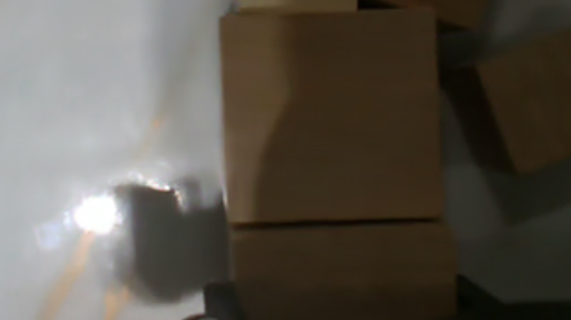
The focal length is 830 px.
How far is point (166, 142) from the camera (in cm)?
24.0
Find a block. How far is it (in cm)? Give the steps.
Pixel: (330, 74)
Endpoints: (223, 120), (438, 113)
Apparent span = sqrt((438 - 223)^2 + (120 - 113)^2) = 215 px
Real span: about 4.9 cm
Distance from the camera = focal length * real span / apparent span = 830 * 4.9 / 215 = 18.9 cm
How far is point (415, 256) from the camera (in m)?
0.189
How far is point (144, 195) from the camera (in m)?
0.240
